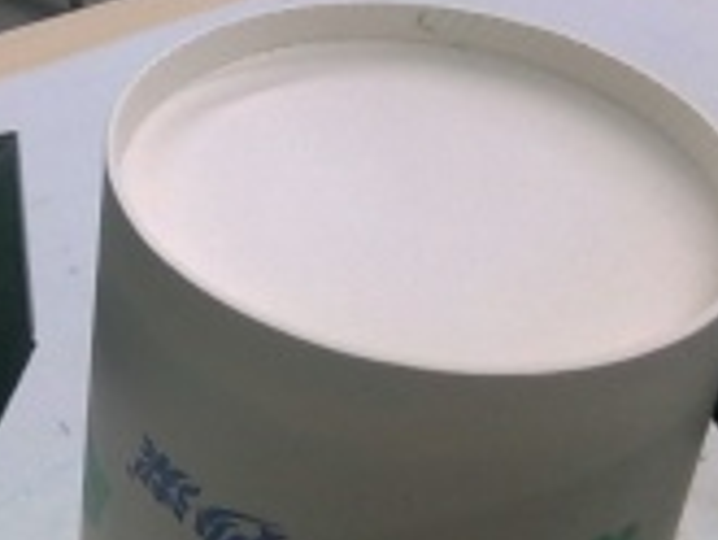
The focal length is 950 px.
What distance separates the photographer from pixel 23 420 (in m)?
0.28

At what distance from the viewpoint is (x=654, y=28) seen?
532 mm

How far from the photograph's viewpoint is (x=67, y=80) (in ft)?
1.39

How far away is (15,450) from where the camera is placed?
27.2 cm

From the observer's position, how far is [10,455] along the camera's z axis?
0.886 feet

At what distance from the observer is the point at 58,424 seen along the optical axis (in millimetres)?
281
